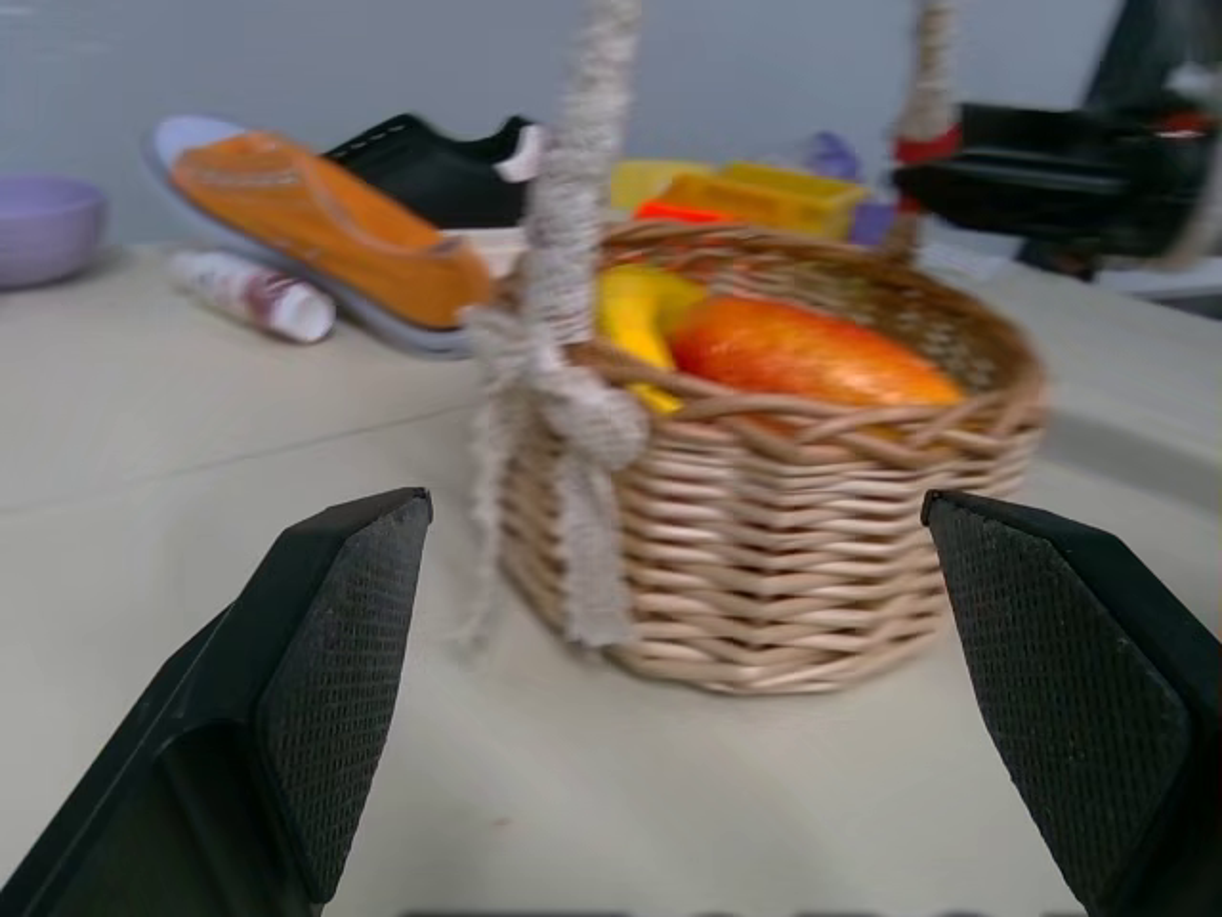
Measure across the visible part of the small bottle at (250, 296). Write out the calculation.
True size ≈ 3.8 cm
Endpoints: (240, 323), (263, 266)
Apparent size = √((263 - 240)² + (323 - 266)²) = 61 px
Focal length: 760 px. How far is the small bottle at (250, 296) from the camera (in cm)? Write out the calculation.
Distance from the camera = focal length · true size / apparent size = 760 · 3.8 / 61 = 47.3 cm
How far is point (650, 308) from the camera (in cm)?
27.2
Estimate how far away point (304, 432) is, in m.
0.364
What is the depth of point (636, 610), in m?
0.225
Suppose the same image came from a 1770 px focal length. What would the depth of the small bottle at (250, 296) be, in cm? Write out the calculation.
Distance from the camera = focal length · true size / apparent size = 1770 · 3.8 / 61 = 110.3 cm
